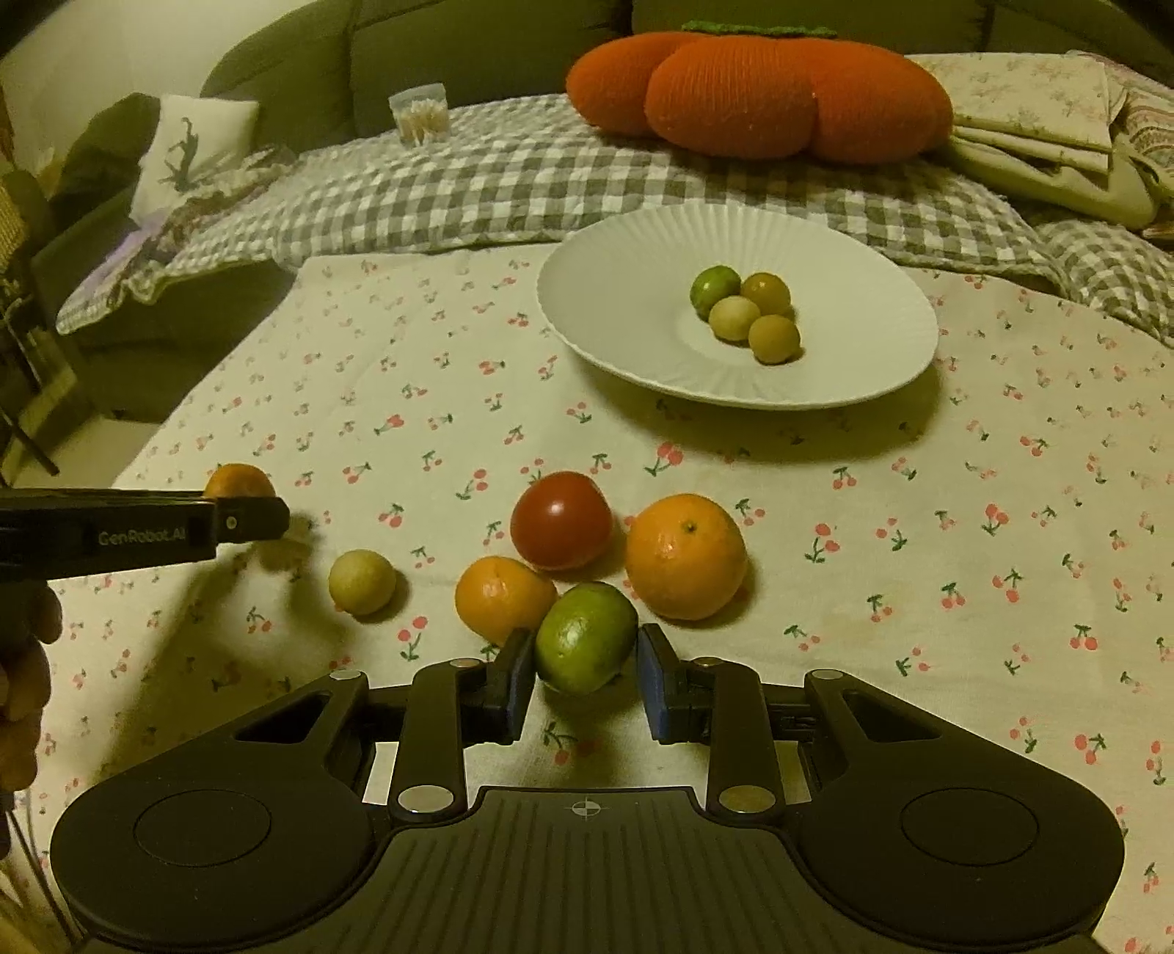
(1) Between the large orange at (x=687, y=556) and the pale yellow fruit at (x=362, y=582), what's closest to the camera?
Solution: The large orange
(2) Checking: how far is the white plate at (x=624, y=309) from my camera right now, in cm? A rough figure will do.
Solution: 29cm
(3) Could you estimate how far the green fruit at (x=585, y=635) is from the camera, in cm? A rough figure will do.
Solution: 13cm
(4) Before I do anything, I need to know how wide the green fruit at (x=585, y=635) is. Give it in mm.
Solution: 23mm
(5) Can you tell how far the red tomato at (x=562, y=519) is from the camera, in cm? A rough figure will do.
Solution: 19cm
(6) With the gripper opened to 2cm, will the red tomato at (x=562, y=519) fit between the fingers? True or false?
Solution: False
